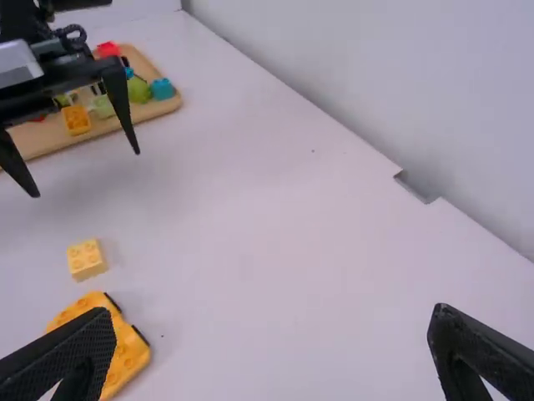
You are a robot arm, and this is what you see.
Q: Sideways adjustment for the block at column 86, row 260?
A: Left by 19.4 cm.
Q: Along the approach vector, what's the offset from the TCP to the block at column 86, row 260?
A: Approximately 21.3 cm.
